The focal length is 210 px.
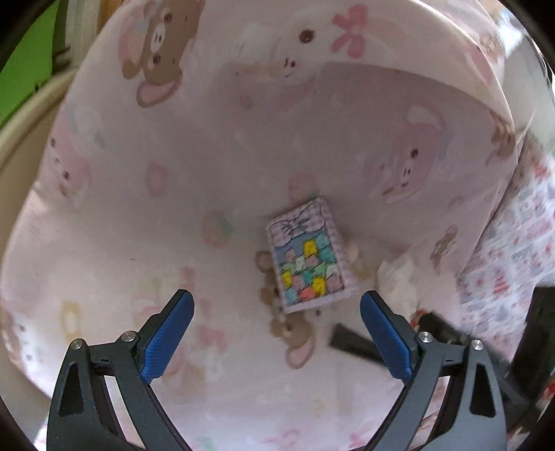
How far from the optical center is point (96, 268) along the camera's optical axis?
11.7 centimetres

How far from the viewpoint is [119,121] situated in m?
0.100

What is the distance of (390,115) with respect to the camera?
96 millimetres

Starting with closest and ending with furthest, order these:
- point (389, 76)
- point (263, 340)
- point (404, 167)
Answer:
point (389, 76) → point (404, 167) → point (263, 340)

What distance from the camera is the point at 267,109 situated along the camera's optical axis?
11.4 centimetres

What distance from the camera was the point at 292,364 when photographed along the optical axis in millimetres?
142

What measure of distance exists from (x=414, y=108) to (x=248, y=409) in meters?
0.224

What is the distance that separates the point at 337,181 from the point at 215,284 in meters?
0.115

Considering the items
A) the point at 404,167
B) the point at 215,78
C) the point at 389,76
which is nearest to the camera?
the point at 389,76

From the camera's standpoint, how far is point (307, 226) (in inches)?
5.93

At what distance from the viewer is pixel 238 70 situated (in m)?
0.088

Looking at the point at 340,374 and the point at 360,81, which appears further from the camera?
the point at 340,374

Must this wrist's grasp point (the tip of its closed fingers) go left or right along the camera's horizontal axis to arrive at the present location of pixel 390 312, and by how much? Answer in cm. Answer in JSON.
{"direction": "right", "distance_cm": 5.4}

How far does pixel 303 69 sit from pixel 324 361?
201mm

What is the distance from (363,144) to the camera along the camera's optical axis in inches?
4.58

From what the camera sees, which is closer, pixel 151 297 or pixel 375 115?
pixel 375 115

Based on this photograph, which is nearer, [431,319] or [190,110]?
[190,110]

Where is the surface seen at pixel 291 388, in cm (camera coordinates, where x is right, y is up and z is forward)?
(1.2, -12.1, 13.2)

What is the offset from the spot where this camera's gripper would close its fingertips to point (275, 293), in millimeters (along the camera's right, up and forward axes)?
(0, -14, 34)

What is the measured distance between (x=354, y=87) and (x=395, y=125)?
1.33 inches

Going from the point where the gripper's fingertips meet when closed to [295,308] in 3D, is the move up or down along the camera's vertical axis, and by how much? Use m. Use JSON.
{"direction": "down", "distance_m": 0.020}

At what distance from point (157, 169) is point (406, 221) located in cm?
22.0

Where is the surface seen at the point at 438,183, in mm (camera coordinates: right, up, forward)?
(128, 38, 129)

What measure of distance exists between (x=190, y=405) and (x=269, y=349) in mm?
75

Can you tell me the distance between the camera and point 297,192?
0.502 feet

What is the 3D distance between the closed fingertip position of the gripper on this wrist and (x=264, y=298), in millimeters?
35

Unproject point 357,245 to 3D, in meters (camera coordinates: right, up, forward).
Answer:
(0.085, -0.015, 0.212)
